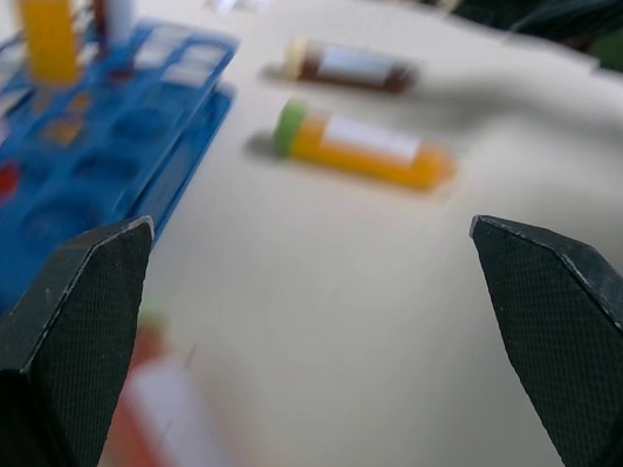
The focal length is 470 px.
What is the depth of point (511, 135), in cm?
35.8
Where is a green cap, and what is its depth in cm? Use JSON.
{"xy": [295, 111], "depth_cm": 28.3}
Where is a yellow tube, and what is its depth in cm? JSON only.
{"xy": [344, 144], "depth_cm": 27.8}
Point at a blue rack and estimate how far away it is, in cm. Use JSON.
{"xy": [104, 150], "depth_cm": 20.8}
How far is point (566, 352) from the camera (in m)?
0.068
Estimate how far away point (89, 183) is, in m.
0.188
